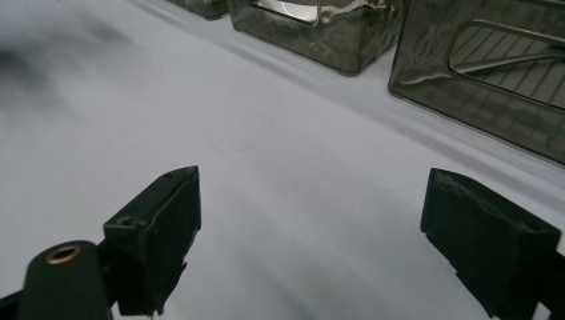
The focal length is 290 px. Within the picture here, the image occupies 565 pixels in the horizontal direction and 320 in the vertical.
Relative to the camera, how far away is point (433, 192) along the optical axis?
0.09m

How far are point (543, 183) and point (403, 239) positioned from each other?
0.08 meters

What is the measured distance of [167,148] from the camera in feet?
0.62

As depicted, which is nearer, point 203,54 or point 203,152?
point 203,152

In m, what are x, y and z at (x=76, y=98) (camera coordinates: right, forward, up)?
(-0.170, 0.238, 0.051)

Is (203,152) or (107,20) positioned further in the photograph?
(107,20)

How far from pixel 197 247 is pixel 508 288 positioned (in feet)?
0.40

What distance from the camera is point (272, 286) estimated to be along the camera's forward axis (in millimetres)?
128

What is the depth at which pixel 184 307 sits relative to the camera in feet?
0.41

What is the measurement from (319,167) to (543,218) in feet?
0.36

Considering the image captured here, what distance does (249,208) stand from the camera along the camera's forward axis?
0.508ft

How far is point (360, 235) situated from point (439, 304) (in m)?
0.04

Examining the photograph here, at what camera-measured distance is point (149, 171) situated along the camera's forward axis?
0.18m

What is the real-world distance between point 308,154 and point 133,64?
0.20 meters

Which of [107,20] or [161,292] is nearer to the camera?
[161,292]

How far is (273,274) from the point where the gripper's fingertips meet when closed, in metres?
0.05

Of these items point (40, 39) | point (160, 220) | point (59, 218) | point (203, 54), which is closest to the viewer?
point (160, 220)

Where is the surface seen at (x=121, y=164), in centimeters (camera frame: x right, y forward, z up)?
(-10.2, 18.4, -0.3)

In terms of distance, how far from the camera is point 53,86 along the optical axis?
0.25 metres

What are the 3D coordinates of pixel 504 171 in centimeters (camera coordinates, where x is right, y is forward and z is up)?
(12.0, 15.5, -0.6)

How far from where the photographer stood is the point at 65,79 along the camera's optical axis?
0.26 metres

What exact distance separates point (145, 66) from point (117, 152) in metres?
0.11

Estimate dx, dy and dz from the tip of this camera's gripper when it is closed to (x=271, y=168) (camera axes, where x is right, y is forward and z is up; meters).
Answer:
(-0.015, 0.059, 0.001)

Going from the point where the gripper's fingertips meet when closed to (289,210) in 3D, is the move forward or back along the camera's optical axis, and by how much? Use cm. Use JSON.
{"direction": "forward", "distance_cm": 4.0}

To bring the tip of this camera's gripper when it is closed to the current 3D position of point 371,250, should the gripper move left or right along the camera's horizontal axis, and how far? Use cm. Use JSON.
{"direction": "right", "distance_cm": 3.2}

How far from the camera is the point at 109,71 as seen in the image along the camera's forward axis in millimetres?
262

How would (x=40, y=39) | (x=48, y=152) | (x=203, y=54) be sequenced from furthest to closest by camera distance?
(x=40, y=39) > (x=203, y=54) > (x=48, y=152)
